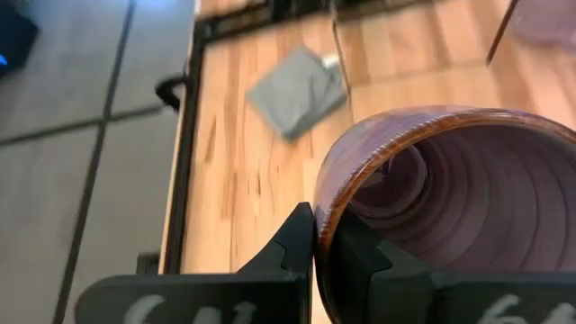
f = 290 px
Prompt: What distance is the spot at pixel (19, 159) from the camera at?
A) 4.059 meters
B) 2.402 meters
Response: B

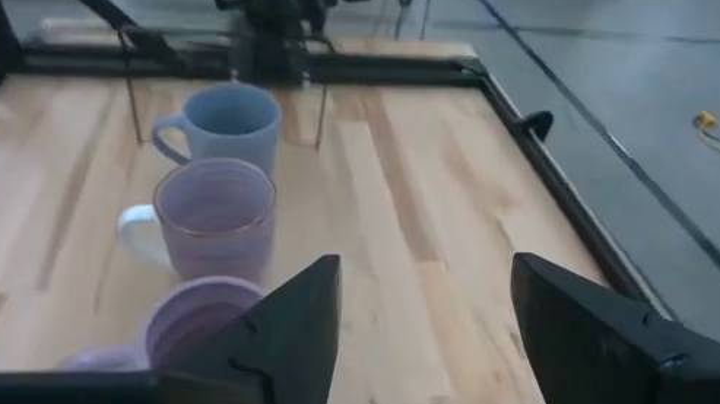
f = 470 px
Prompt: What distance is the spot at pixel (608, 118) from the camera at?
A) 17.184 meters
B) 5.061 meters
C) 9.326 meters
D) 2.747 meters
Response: D

